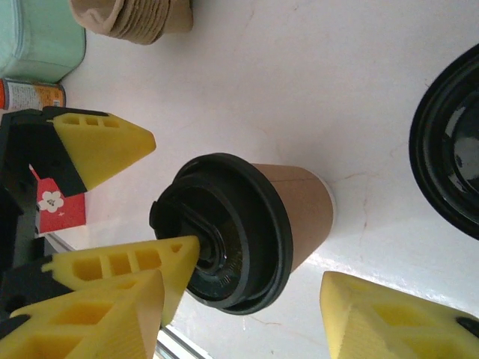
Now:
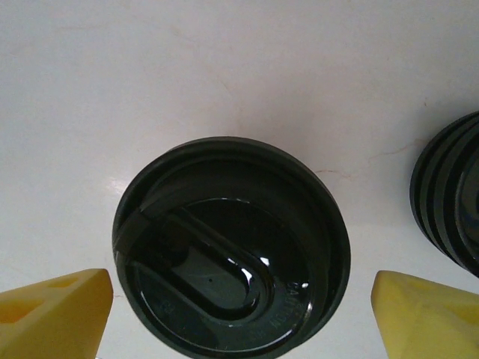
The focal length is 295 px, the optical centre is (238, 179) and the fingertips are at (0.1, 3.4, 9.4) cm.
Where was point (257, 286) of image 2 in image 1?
[216, 250]
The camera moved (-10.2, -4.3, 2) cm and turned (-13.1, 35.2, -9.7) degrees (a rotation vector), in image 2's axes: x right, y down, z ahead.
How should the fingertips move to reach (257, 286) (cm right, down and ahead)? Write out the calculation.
Same point in image 1: (216, 250)
Lens distortion: small
With the camera's turn undone = (216, 250) rotated by (13.1, -35.2, 9.7) degrees = (-10, 165)
Shift in x = -10 - 257 = -267 px
Pixels from centre = -10 - 238 = -248 px
Depth = (focal length * move right - pixels from centre * move ahead) / shift = (295 * (-10.2) - (-248) * 2) / (-267) = (-3009 - (-496)) / (-267) = -2513 / (-267) = 9.4 cm
Right of the camera = (x - centre x) * depth / focal length = (257 - 238) * 9.4 / 295 = 0.6 cm
Down from the camera = (y - centre y) * depth / focal length = (286 - 179) * 9.4 / 295 = 3.4 cm
Offset = (right, down, depth) - fingertips = (0.6, 3.4, 9.4) - (0.1, 3.4, 9.4) = (0.5, 0.0, 0.0) cm
If I closed now, would that point be between the fingertips? yes
